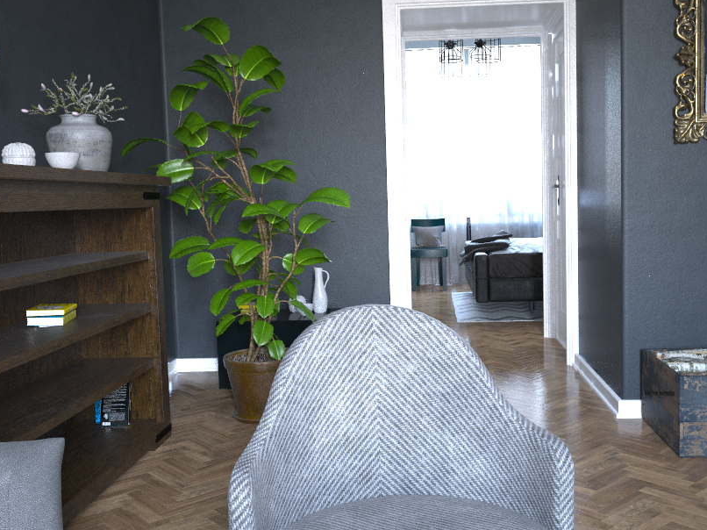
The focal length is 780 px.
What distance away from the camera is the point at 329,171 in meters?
4.77

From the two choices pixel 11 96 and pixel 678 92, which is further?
pixel 678 92

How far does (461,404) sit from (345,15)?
3534mm

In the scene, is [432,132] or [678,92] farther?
[432,132]

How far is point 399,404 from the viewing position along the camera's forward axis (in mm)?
1687

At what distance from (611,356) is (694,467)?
37.4 inches

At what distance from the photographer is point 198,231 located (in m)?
4.88

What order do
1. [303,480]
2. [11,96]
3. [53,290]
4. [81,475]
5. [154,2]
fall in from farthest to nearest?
[154,2]
[53,290]
[11,96]
[81,475]
[303,480]

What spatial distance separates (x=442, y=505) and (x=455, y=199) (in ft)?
25.4

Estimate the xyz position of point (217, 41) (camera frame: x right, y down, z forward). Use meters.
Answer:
(-0.64, -1.06, 3.72)

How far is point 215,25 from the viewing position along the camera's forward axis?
11.9 ft

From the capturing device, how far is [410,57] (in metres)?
9.12

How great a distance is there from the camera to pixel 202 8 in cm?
476

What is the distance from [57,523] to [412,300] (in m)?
6.56

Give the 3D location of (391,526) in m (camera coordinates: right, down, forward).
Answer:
(0.07, 0.50, 1.50)

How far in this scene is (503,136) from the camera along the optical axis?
909cm

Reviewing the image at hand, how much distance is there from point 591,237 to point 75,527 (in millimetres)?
2922

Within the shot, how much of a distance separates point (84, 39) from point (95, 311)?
1.38m

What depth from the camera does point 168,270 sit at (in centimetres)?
486

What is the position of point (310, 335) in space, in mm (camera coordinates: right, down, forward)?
(-89, 148, 1635)

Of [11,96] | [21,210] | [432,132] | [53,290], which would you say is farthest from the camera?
[432,132]

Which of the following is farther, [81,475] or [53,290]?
[53,290]

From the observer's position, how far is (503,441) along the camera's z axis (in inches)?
62.6
